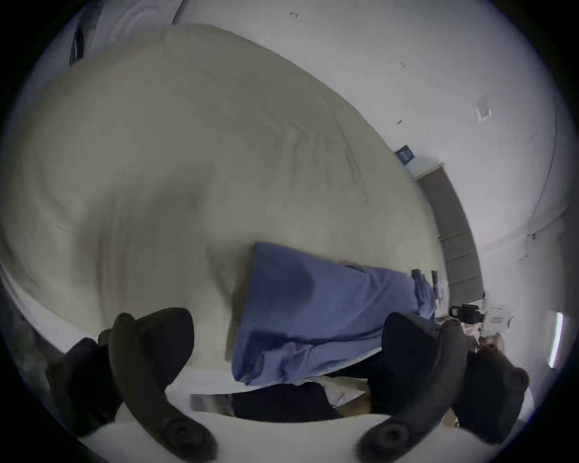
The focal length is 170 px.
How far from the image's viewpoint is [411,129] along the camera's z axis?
923 mm

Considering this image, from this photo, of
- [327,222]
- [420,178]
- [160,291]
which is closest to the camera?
[160,291]

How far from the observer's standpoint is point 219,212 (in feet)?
0.513

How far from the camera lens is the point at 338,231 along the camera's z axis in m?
0.257

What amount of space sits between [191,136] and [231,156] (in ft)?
0.187

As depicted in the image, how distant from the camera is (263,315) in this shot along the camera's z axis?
0.472 feet

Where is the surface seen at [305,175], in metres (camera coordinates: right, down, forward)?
(0.024, -0.088, 0.253)

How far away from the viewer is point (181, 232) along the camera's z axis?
0.129m

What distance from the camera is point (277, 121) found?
0.262m

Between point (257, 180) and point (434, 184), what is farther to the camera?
point (434, 184)

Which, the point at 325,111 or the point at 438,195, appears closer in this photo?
the point at 325,111

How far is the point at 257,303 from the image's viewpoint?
0.145 m

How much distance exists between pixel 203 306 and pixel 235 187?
0.123 metres

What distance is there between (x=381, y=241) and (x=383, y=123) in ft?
3.639

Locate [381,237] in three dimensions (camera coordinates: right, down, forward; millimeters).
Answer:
(207, 12, 351)

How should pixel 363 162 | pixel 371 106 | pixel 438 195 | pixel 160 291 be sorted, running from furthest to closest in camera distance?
pixel 438 195 → pixel 371 106 → pixel 363 162 → pixel 160 291

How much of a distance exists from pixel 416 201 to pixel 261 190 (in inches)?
39.54

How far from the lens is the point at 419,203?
0.891 meters

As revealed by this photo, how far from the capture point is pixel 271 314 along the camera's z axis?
0.485ft

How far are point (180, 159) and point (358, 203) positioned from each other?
1.025 ft

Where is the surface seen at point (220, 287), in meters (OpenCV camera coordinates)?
(-0.060, 0.048, 0.136)

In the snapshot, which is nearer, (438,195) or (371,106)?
(371,106)

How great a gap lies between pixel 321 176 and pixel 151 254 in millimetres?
260
